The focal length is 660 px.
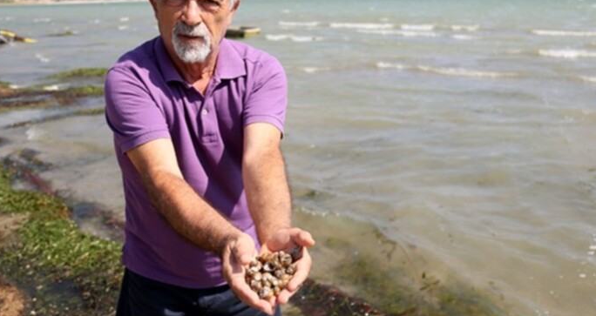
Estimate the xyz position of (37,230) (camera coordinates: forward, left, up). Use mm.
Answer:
(6947, 2745, -763)

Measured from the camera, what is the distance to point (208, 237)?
2.33 meters

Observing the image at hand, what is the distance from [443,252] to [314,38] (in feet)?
101

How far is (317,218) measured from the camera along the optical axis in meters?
7.81

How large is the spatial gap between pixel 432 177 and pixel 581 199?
1964 mm

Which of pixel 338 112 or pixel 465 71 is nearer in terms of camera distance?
pixel 338 112

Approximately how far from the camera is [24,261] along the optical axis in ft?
20.6

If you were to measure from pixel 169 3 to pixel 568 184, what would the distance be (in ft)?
24.3

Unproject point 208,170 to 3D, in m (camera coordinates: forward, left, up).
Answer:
(2.72, 0.37, -0.05)

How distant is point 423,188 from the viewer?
8.80 meters

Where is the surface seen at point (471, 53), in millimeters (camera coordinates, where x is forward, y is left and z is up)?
(25858, -6803, 4093)

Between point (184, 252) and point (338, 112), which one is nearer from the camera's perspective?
point (184, 252)

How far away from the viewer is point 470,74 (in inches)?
773

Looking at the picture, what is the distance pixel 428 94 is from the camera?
52.7ft

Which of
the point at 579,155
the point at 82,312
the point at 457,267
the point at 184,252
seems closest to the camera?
the point at 184,252

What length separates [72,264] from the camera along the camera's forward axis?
625cm

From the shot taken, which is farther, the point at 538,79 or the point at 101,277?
the point at 538,79

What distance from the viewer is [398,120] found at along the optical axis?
511 inches

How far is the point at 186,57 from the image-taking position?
2563mm

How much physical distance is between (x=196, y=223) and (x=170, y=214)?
0.46ft

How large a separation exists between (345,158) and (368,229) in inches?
121

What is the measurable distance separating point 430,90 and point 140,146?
48.2ft

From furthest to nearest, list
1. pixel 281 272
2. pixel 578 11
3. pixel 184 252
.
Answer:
1. pixel 578 11
2. pixel 184 252
3. pixel 281 272
